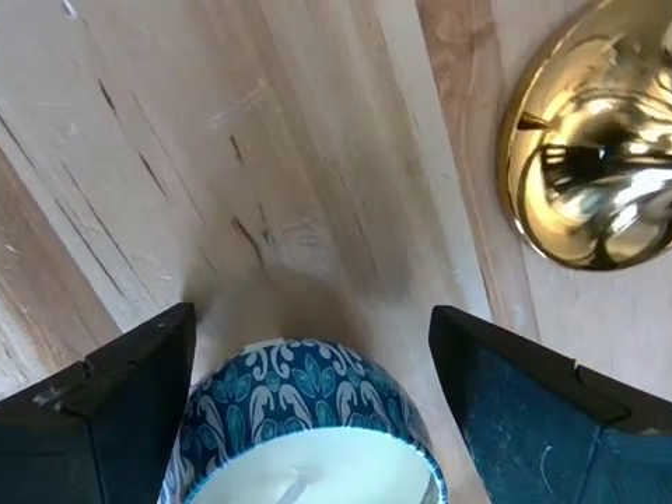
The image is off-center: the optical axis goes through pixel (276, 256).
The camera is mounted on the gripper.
Tell me the x, y, z offset in cm from the gripper's fingertips to the blue-patterned candle cup, along camera axes x forward, y left, z up.
-2.3, 0.9, -1.6
